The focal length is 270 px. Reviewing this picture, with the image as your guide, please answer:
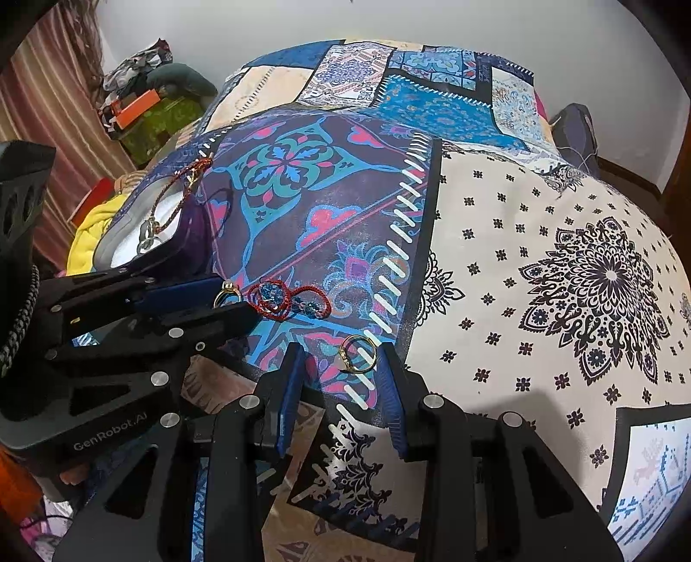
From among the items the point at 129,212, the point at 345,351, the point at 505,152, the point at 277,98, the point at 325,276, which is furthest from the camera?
the point at 277,98

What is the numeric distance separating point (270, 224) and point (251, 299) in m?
0.051

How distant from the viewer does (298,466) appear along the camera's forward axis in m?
0.098

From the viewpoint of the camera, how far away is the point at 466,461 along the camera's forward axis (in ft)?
0.170

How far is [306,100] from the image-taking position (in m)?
0.432

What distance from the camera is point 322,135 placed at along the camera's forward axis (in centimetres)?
19.2

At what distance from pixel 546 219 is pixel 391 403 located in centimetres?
14.5

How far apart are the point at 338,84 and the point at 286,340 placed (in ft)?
1.726

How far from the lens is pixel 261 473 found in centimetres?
9.5

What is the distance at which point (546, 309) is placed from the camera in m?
0.096

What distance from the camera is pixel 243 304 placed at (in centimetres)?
13.1

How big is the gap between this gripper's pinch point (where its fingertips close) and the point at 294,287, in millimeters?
47

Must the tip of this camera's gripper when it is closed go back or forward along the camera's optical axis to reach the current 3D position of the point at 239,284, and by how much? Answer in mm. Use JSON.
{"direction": "forward", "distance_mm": 27}

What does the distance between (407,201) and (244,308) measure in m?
0.110

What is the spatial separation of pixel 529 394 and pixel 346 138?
0.666 feet

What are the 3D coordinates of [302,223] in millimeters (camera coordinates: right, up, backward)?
(-21, 38, -159)

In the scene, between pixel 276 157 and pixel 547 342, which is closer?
pixel 547 342

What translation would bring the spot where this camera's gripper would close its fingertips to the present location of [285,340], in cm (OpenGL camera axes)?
(-2.7, 0.9, -0.3)

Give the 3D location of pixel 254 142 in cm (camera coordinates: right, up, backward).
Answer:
(-7.3, 12.7, -20.4)

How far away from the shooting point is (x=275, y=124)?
0.213 m

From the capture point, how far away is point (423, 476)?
0.078 meters

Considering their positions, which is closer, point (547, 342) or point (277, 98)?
point (547, 342)

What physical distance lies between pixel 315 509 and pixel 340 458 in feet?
0.093

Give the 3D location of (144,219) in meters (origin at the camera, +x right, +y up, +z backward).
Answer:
(-0.156, 0.054, -0.170)

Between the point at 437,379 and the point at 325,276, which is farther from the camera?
the point at 325,276

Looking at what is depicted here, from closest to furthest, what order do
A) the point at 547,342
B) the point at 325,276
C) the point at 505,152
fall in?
the point at 547,342 < the point at 325,276 < the point at 505,152

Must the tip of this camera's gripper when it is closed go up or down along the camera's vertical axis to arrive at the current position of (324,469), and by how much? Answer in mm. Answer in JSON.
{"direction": "down", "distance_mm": 43}
